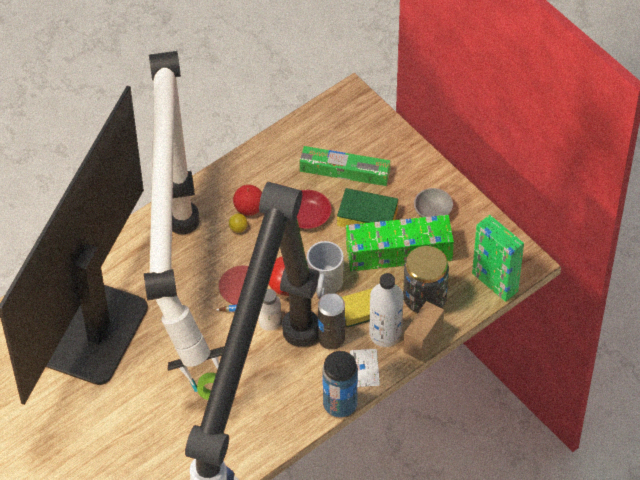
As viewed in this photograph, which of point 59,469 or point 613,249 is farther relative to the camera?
point 613,249

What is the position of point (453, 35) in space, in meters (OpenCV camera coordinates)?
(0.284, -0.435, 4.503)

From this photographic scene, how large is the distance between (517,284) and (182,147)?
73.3cm

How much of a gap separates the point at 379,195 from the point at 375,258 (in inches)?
6.29

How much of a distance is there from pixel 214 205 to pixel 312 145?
0.26m

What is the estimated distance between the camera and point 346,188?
14.555 ft

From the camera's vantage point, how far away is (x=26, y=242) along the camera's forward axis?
553.7 cm

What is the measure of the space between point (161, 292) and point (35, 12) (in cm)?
223.3

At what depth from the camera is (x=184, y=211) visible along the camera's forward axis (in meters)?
4.38

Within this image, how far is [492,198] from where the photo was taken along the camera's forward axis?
187.85 inches

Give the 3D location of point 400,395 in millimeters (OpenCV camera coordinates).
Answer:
(200, 386, 5263)

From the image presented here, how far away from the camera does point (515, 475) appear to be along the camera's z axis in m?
5.13

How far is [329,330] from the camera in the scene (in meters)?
4.19

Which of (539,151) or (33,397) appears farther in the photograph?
(539,151)

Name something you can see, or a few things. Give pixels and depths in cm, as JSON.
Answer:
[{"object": "jar", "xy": [340, 384], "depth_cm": 405.6}]

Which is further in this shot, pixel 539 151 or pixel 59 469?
pixel 539 151

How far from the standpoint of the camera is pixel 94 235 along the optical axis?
410.4 centimetres

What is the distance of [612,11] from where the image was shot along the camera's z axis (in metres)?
5.98
